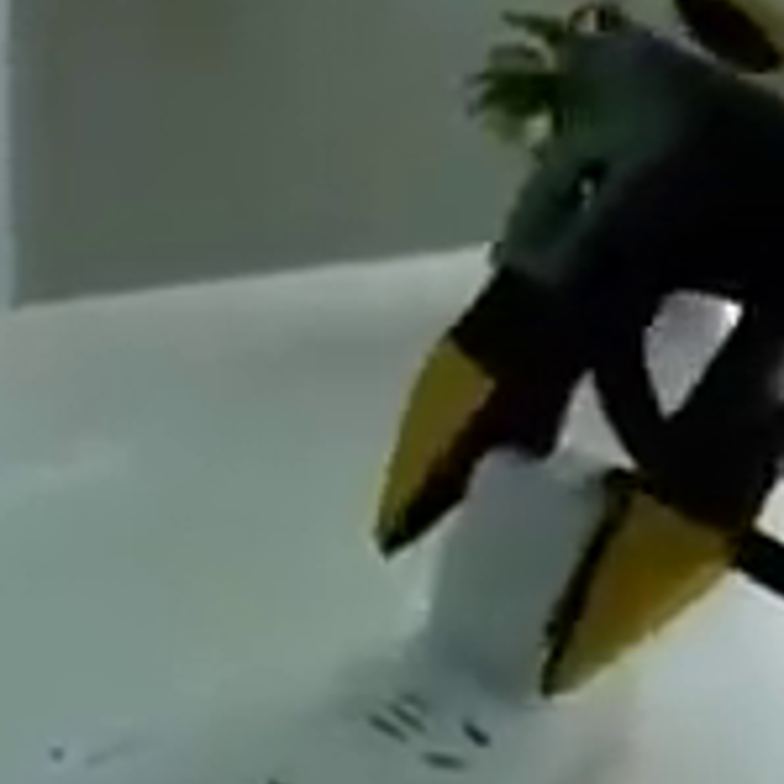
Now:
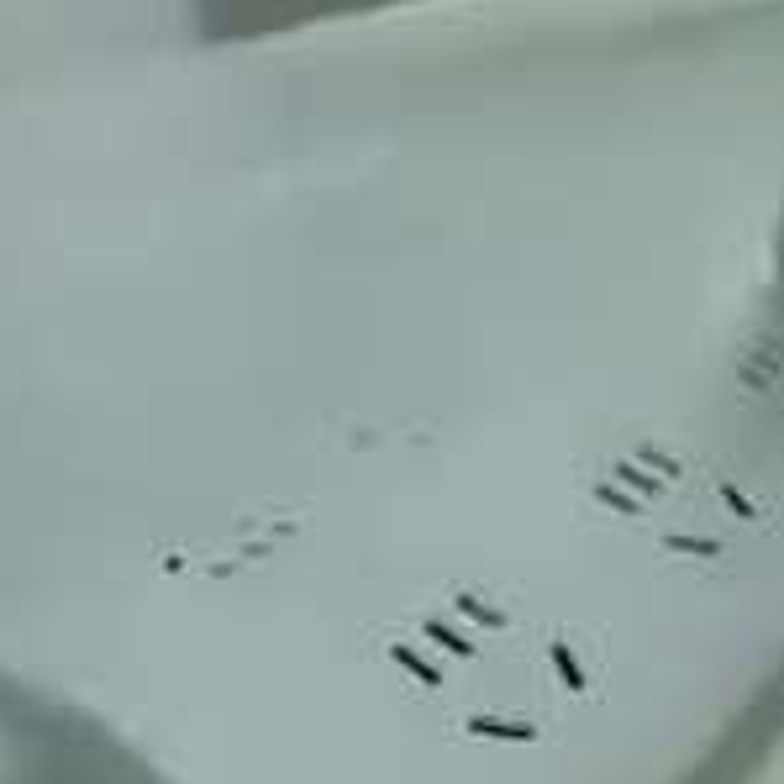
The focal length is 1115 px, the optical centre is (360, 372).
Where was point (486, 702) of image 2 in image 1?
out of view
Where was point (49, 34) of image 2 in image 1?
out of view
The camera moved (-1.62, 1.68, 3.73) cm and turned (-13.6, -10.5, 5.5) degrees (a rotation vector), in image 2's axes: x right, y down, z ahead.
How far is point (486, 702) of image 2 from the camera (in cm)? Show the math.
In image 1: out of view, so can't triangulate
Depth: about 12.8 cm
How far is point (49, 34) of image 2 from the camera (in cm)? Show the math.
In image 1: out of view, so can't triangulate
Depth: about 263.4 cm
